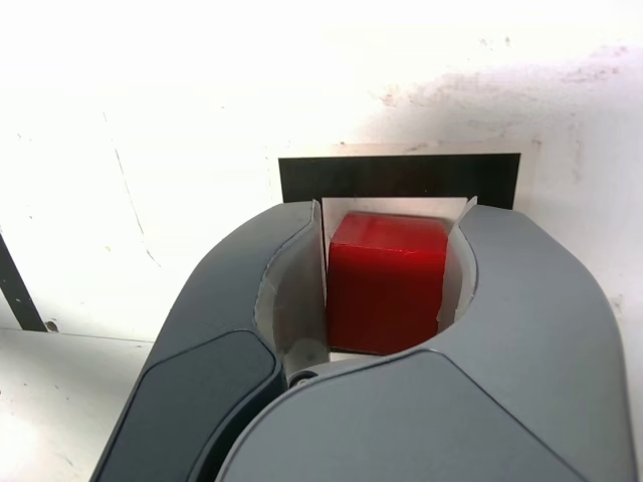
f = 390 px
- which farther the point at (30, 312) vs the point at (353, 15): The point at (30, 312)
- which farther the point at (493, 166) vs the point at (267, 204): The point at (267, 204)
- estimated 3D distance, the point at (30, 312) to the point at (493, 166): 277 mm
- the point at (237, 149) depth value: 171 mm
